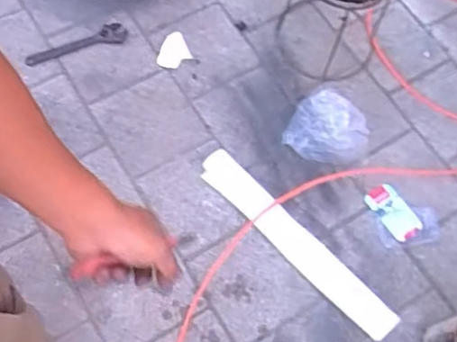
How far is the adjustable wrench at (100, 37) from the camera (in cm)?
164.2
